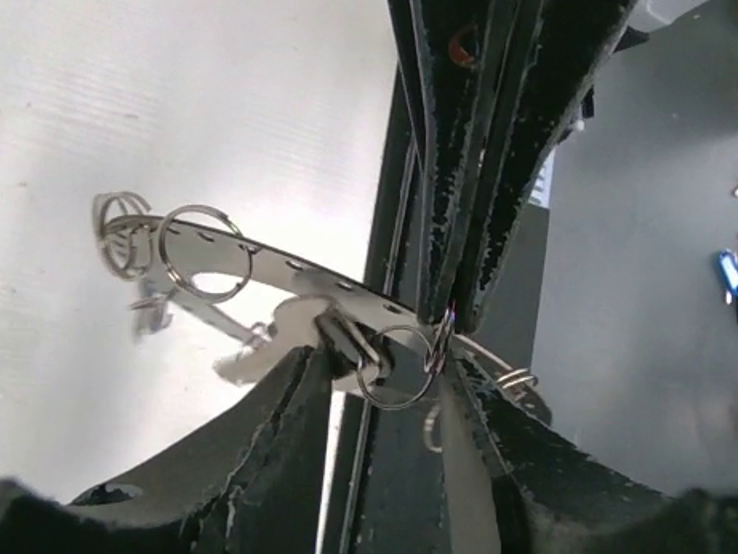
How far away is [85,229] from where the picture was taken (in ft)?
1.28

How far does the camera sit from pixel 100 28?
0.41 m

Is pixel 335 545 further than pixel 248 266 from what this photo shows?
Yes

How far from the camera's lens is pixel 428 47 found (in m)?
0.10

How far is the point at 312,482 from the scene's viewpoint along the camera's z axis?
0.387 ft

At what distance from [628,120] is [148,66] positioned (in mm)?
429

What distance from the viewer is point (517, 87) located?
0.347 ft

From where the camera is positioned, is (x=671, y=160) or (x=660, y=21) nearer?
(x=660, y=21)

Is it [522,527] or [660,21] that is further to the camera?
[660,21]

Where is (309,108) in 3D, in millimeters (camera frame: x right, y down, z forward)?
(-39, -113, 467)

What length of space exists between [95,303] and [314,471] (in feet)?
1.01

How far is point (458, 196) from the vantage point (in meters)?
0.12

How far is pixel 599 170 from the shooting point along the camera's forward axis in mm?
607

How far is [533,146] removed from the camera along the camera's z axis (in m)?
0.11

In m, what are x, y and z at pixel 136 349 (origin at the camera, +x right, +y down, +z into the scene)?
(-0.132, 0.041, 0.399)

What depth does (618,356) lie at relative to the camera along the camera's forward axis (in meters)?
0.60

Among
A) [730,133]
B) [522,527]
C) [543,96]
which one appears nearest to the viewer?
[522,527]

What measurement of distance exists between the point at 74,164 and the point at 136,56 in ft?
0.25

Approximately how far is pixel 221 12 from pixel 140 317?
20.0 cm

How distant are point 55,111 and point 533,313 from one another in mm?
366

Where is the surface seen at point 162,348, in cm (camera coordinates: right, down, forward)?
(-11.9, 4.1, 40.6)

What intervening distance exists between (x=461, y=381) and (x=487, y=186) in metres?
0.03

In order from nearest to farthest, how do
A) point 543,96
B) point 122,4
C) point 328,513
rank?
point 543,96 → point 122,4 → point 328,513
